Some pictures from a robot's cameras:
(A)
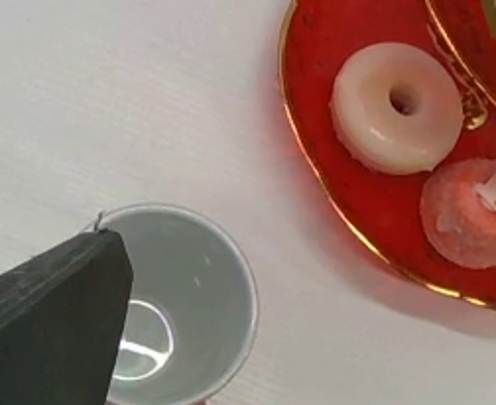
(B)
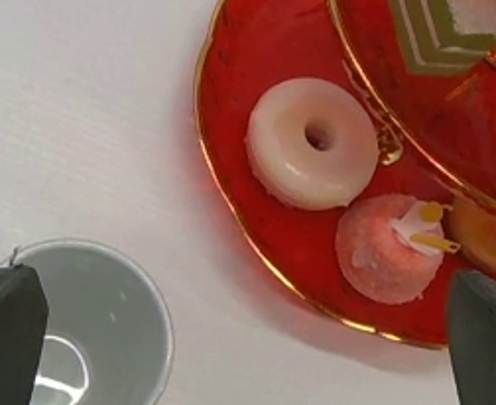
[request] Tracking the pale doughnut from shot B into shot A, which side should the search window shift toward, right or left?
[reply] right
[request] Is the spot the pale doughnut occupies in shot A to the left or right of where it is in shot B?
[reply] right
